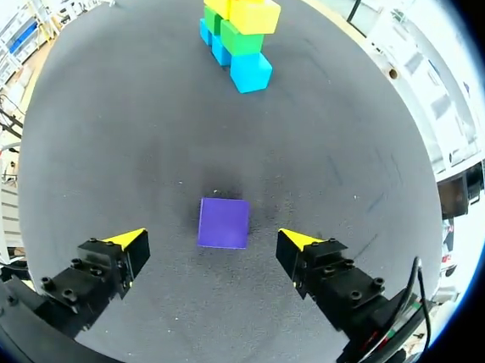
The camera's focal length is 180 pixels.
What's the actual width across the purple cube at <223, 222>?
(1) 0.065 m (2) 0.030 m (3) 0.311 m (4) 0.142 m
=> (2) 0.030 m
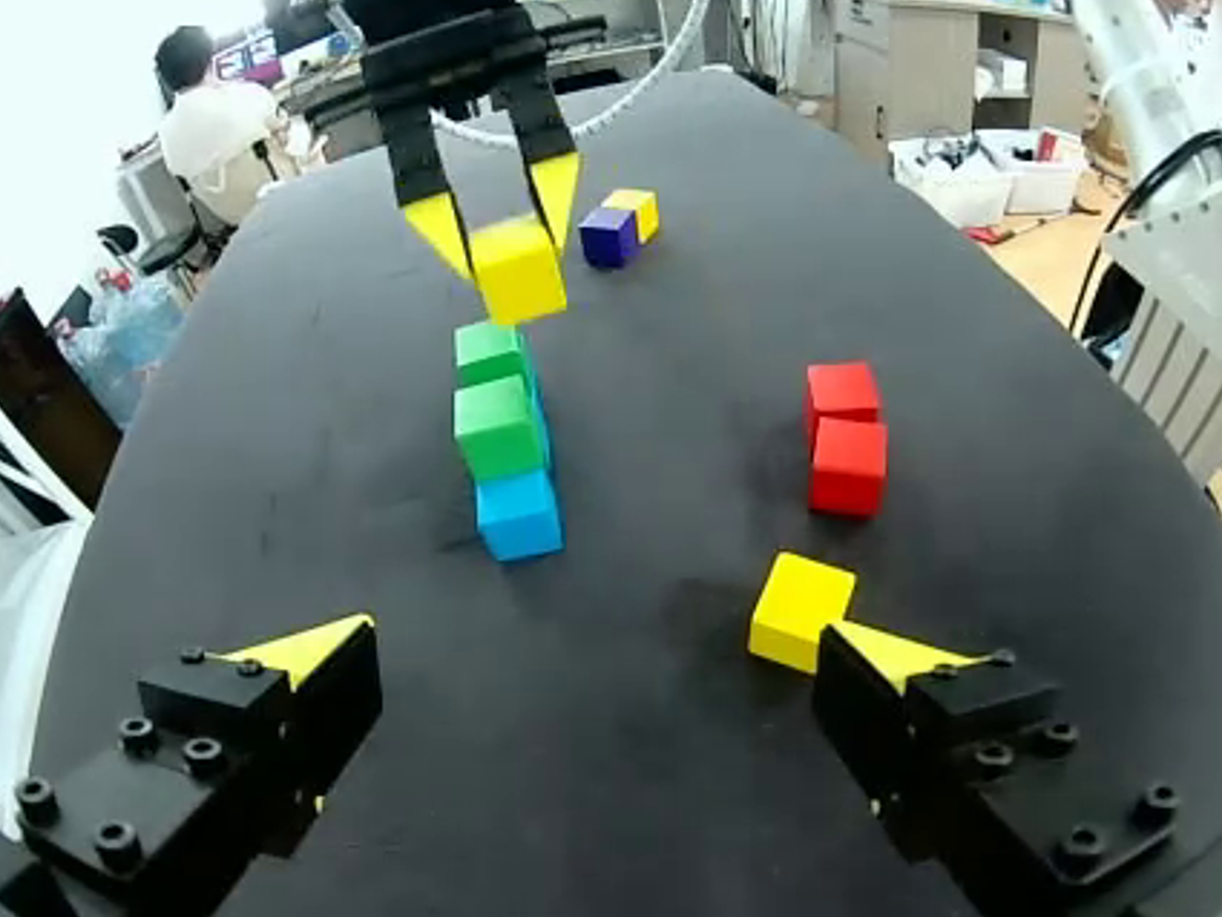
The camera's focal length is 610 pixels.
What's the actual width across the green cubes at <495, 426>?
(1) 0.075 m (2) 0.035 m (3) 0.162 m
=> (2) 0.035 m
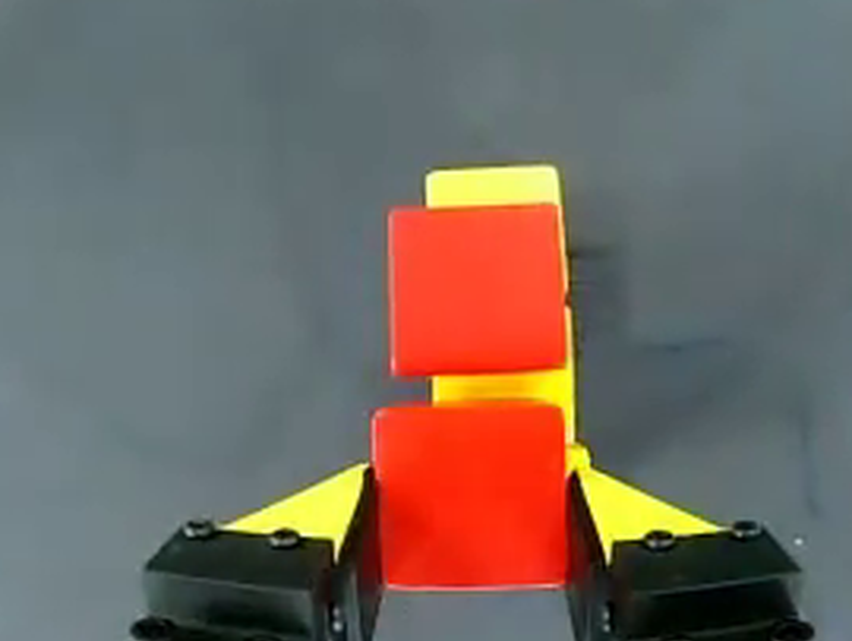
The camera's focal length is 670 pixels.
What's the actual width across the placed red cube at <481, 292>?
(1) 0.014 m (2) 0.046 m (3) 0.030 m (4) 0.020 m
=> (3) 0.030 m
